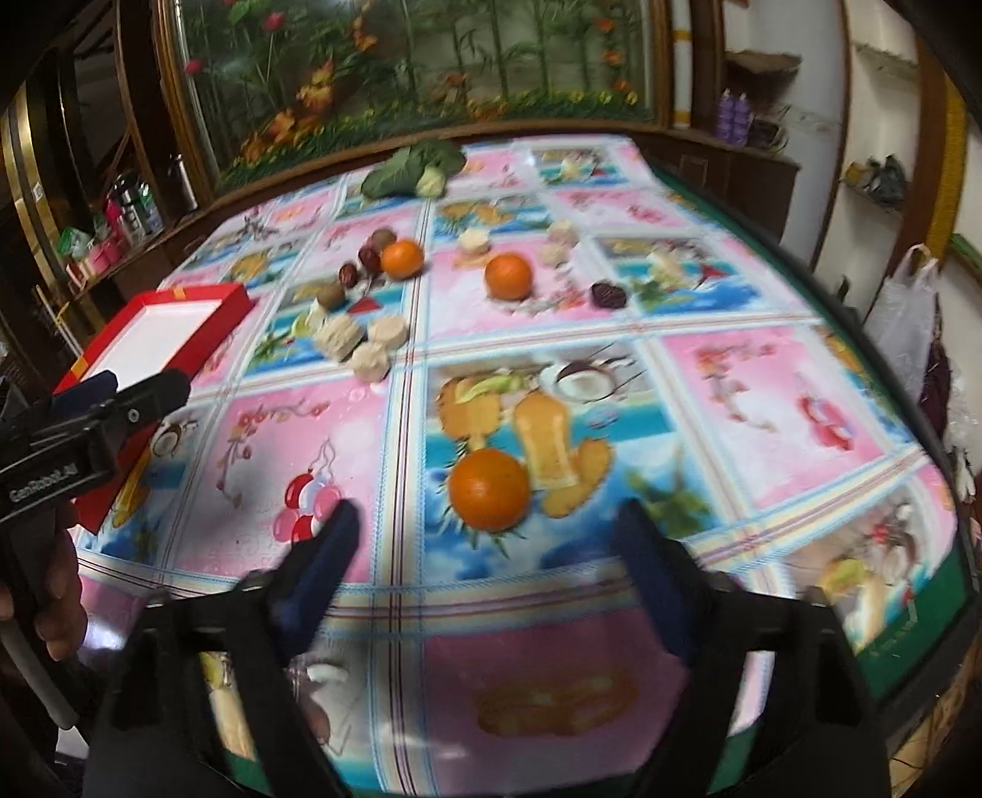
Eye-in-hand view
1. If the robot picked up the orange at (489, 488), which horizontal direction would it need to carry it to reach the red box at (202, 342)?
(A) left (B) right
(A)
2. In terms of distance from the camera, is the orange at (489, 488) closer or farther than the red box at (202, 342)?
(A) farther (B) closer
(B)
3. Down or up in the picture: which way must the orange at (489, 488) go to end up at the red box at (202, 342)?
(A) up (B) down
(A)
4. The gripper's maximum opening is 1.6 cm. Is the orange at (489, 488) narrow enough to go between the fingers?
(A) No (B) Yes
(A)
